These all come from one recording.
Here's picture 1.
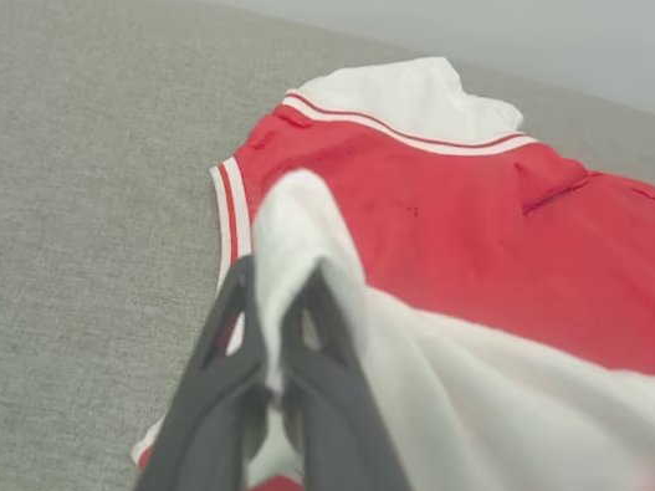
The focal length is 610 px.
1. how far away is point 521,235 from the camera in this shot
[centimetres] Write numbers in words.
thirty-three centimetres
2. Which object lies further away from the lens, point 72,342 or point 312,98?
point 312,98
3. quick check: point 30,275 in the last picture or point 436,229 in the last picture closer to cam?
point 30,275 in the last picture
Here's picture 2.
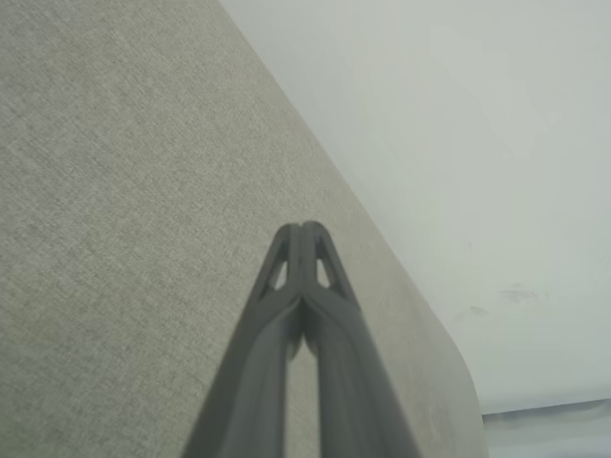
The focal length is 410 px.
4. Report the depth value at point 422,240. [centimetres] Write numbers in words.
eighty centimetres
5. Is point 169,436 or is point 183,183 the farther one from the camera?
point 183,183
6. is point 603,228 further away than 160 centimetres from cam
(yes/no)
no
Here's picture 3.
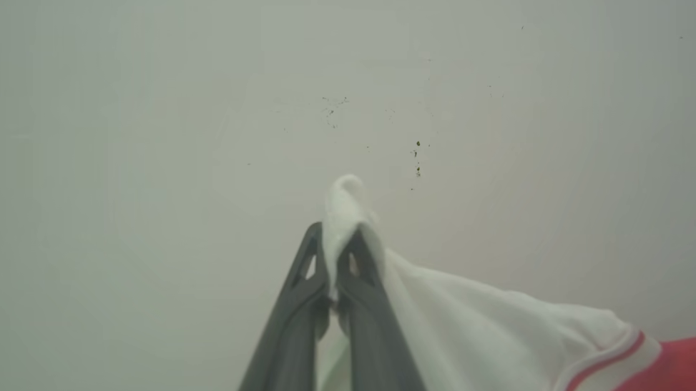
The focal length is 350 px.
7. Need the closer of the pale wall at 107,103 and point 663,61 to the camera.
the pale wall at 107,103
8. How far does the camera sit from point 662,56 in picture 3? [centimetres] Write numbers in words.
fifty centimetres
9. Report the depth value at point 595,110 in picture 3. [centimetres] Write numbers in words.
forty-eight centimetres
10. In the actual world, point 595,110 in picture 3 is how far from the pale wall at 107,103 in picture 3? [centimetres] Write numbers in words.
sixty-two centimetres
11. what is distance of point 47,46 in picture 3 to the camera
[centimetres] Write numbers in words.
thirty-nine centimetres
